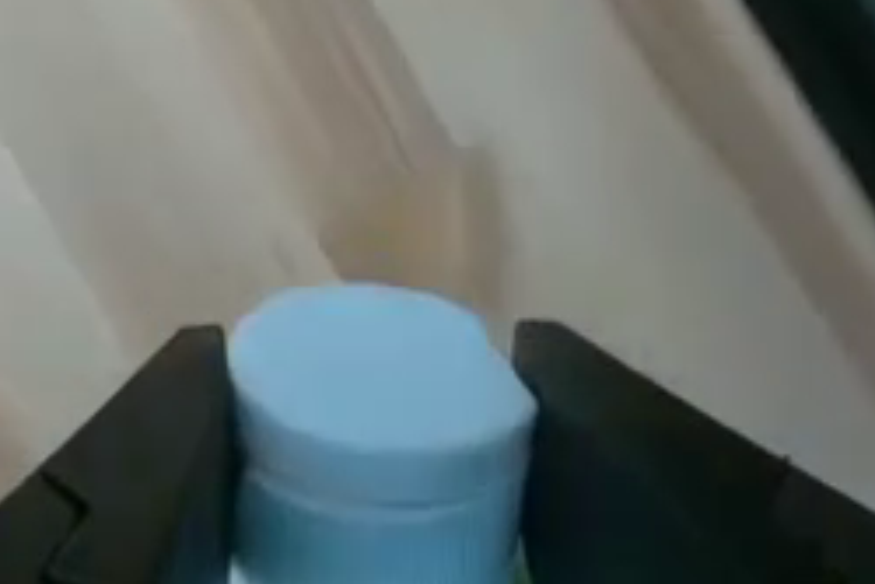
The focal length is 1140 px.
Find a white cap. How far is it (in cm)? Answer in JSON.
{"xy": [383, 393], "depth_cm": 9.0}
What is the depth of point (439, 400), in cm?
9.0
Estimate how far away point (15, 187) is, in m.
0.23
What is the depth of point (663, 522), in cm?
7.1
